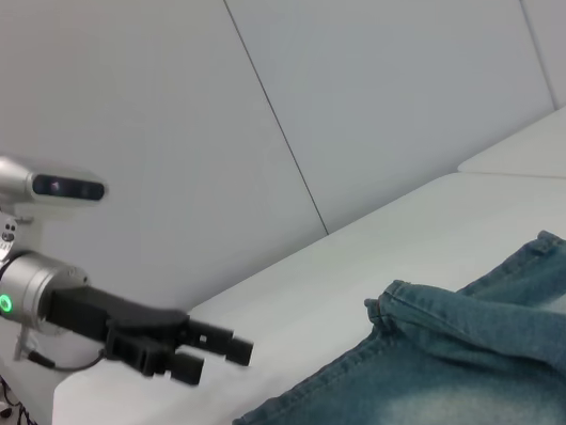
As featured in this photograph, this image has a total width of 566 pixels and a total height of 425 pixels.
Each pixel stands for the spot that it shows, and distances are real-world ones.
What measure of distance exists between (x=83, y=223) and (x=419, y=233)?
411mm

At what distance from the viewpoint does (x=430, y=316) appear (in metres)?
0.47

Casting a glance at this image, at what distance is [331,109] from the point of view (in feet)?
2.89

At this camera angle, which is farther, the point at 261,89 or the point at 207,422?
the point at 261,89

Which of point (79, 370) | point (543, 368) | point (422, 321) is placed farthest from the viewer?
point (79, 370)

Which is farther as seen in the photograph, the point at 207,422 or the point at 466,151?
the point at 466,151

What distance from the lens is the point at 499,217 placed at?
68.9 cm

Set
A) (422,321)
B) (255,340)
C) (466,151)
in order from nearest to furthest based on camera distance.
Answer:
(422,321), (255,340), (466,151)

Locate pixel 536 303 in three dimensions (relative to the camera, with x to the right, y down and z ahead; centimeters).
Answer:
(19.0, 6.8, 48.7)

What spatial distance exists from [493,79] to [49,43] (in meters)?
0.61

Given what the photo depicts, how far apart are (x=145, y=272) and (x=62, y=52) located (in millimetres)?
289

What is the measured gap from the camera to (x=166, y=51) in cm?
80.3

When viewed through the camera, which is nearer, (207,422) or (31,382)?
(207,422)

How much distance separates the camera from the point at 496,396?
1.319 feet

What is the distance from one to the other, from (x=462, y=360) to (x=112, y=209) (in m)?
0.52

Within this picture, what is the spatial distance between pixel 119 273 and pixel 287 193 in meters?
0.25

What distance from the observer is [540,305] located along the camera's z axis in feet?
1.58

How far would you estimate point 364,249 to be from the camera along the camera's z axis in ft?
2.54

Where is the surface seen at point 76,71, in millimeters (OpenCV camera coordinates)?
(-246, -168, 775)

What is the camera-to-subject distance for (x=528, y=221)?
0.65 metres

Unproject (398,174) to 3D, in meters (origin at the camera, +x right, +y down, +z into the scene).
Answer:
(0.166, -0.054, 0.926)

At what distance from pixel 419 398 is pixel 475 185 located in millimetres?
447

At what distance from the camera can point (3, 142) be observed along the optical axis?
766 millimetres
